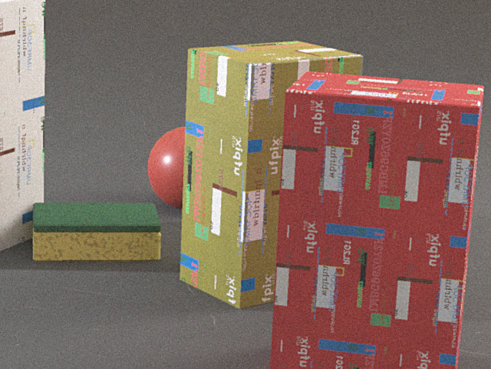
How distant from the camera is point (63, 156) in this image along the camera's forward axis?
1.192 m

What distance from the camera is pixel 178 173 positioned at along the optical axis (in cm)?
100.2

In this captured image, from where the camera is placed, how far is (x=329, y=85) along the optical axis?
68.8 centimetres

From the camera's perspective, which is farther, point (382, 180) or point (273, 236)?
point (273, 236)

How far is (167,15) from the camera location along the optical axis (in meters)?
2.175

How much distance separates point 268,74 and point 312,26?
1354 millimetres

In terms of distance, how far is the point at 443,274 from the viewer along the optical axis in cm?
67.5

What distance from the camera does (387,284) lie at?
682 millimetres

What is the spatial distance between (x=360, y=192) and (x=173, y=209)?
383 mm

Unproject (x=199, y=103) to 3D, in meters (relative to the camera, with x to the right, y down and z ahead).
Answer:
(-0.029, -0.051, 0.829)

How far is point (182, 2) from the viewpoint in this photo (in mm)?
2359

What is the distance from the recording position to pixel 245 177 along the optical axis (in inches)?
31.53

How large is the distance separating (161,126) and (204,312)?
54.2 cm

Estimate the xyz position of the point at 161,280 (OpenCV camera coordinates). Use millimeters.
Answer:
(-56, 64, 869)

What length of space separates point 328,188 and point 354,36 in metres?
1.388

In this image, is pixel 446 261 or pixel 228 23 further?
pixel 228 23

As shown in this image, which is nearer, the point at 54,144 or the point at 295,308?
the point at 295,308
